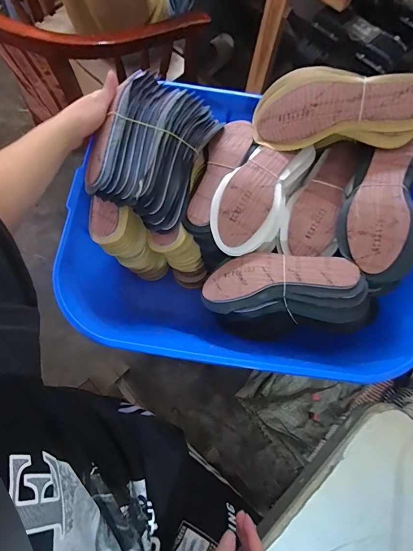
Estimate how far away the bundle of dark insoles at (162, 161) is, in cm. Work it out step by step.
Opposite edges: (181, 88), (123, 207)
Actual size ~ 22.0 cm
Size in pixels = sqrt((181 - 123)**2 + (207 - 88)**2) = 132 px
Focal length ~ 330 px
Depth = focal length * actual size / size in pixels = 330 * 22.0 / 132 = 55.0 cm
